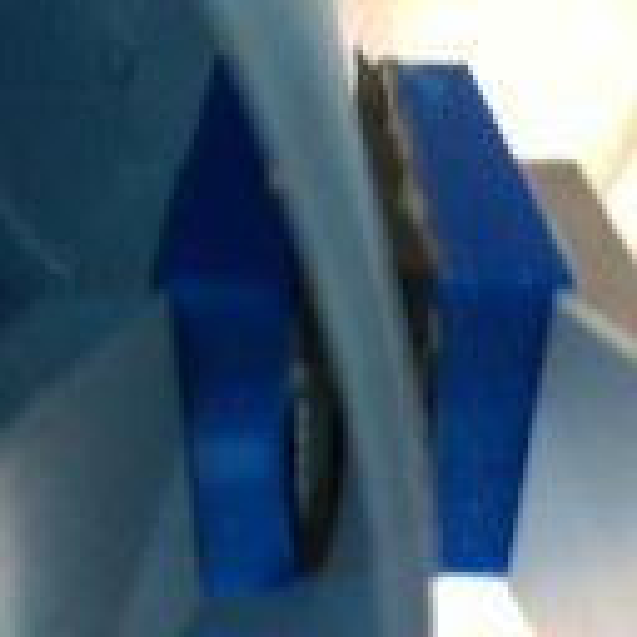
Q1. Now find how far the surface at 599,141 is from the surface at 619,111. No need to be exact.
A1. 19 mm.

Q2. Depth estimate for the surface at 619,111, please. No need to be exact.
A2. 398 mm.

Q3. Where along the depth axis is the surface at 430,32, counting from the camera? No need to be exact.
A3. 352 mm.

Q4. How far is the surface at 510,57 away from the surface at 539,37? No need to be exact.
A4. 21 mm.

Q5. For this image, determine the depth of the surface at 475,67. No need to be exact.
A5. 365 mm.

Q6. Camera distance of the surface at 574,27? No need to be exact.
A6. 376 mm.

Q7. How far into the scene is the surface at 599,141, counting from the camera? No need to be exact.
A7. 398 mm.

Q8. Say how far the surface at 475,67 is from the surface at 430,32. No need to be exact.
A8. 33 mm.

